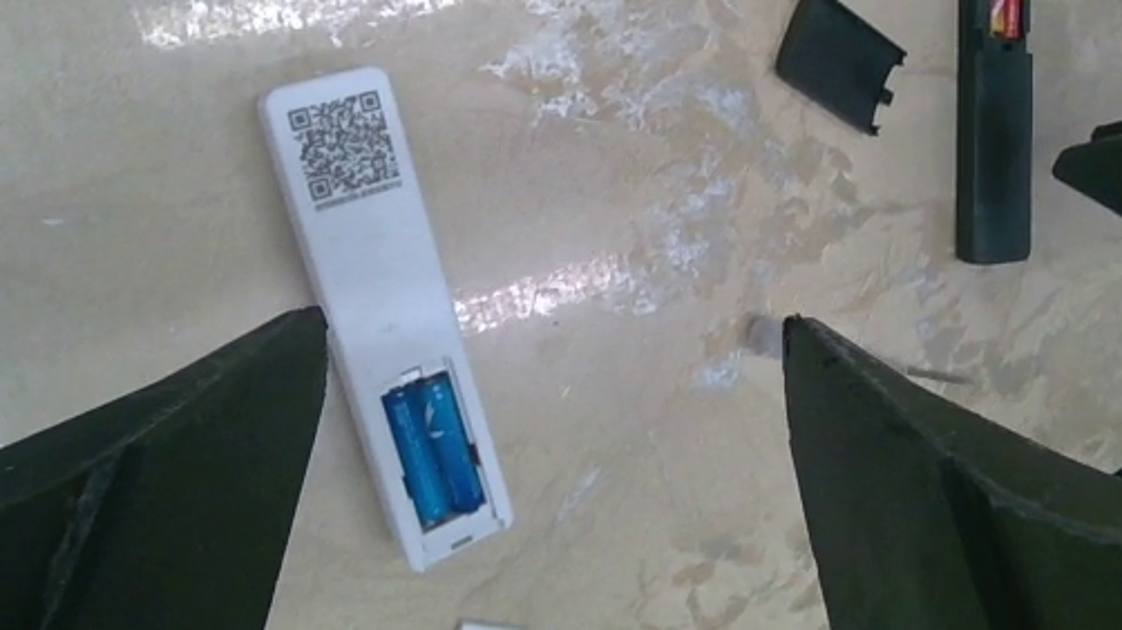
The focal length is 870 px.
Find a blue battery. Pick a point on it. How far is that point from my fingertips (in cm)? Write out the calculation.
Where the fingertips would meet: at (551, 329), depth ≈ 14.8 cm
Blue battery: at (403, 401), depth ≈ 25.4 cm
Forward = object depth - fingertip depth = 25.4 - 14.8 = 10.6 cm
Right of the fingertips ≈ -4.9 cm
Down from the fingertips ≈ 3.8 cm
Total distance = sqrt(forward^2 + right^2 + down^2) = sqrt(10.6^2 + (-4.9)^2 + 3.8^2) = 12.3 cm
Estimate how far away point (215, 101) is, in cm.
24.3
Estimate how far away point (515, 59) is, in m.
0.285
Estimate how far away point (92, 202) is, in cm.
23.0
